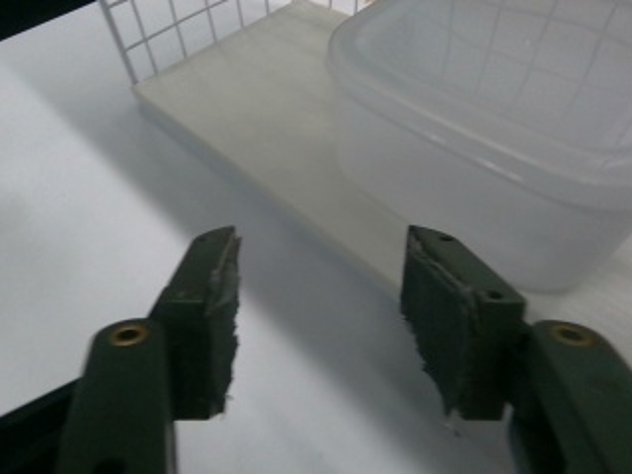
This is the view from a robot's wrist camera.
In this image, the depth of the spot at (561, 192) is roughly twelve centimetres.
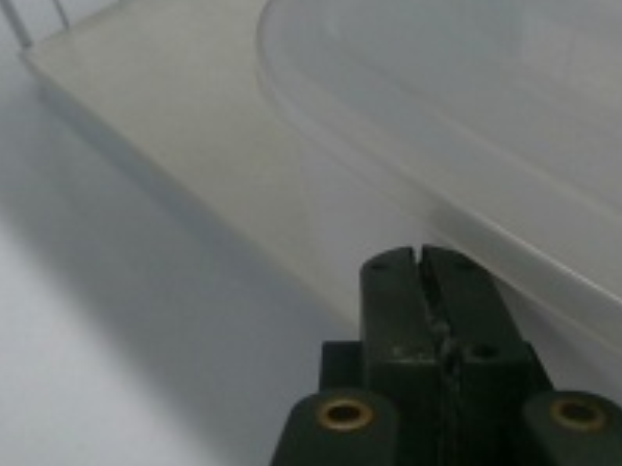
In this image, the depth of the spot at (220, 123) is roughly twenty centimetres.
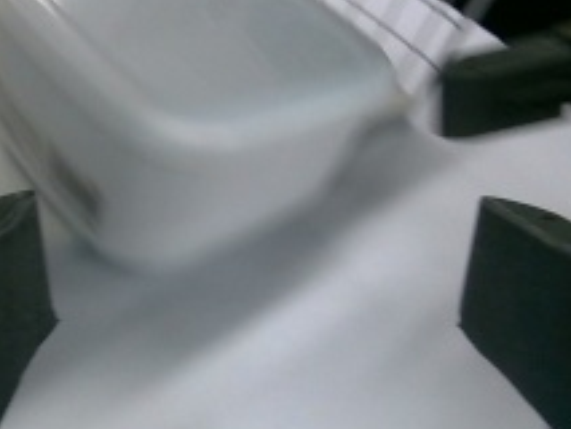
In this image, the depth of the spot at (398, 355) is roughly twenty-three centimetres.
